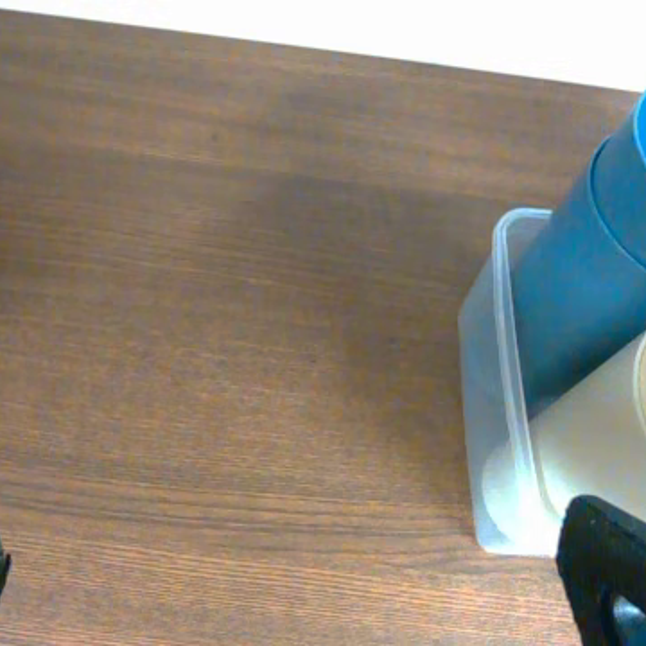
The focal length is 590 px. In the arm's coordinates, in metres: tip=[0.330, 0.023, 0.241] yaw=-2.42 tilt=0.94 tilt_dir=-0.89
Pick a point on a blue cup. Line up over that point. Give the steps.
Blue cup: at (591, 296)
Where the gripper would land: (253, 598)
Error right in the image ≈ 0.143 m
Error up in the image ≈ 0.118 m
Image right, in the arm's axes = (cos(yaw), sin(yaw)) = (cos(-2.42), sin(-2.42)) = (-0.751, -0.661)
Image up, in the arm's axes = (-sin(yaw), cos(yaw)) = (0.661, -0.751)
Move = error right * image right + error up * image up = 0.143 * (-0.751, -0.661) + 0.118 * (0.661, -0.751) = (-0.029, -0.183) m
New position = tip + move = (0.330, 0.023) + (-0.029, -0.183) = (0.301, -0.160) m
Length of the move = sqrt((-0.029)^2 + (-0.183)^2) = 0.185 m
Lined up before the move (within 0.02 m)? 0.185 >= 0.02, so no
